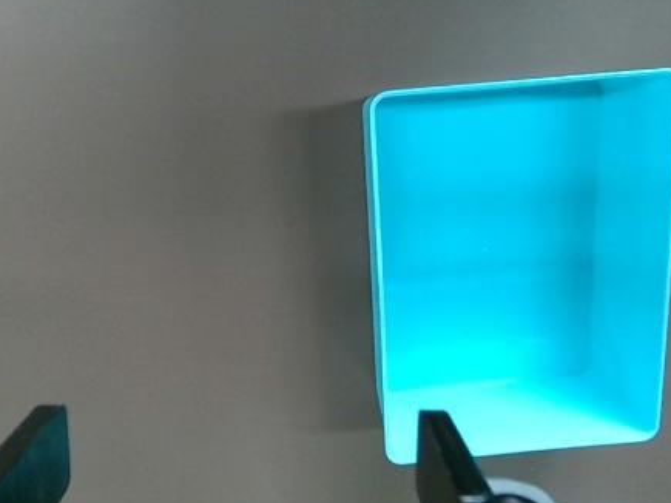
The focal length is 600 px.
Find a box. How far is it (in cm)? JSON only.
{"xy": [522, 196], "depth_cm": 53.0}
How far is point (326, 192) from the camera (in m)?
0.510
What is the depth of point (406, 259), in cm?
53.3
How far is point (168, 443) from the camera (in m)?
0.560
